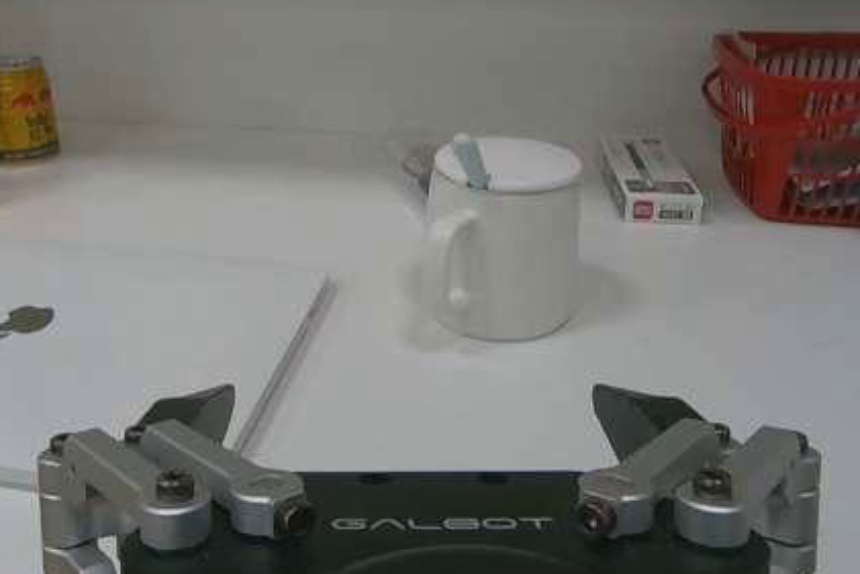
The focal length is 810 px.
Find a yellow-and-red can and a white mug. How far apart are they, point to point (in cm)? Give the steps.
Yellow-and-red can: at (17, 111), depth ≈ 71.3 cm
White mug: at (501, 240), depth ≈ 43.7 cm
Difference across the image ≈ 40.2 cm
Depth difference = 71.3 - 43.7 = 27.6 cm
Straight-line distance = sqrt(difference across the image^2 + depth difference^2) = sqrt(40.2^2 + 27.6^2) = 48.8 cm
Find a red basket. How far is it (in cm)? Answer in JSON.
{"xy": [832, 123], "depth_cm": 55.8}
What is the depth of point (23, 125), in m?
0.719
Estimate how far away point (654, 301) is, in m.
0.504
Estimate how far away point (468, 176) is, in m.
0.427
